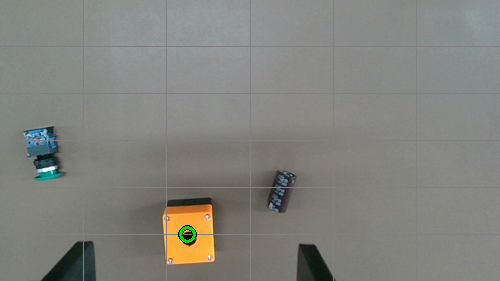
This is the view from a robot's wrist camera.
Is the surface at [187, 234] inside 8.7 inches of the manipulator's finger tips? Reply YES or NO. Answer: NO
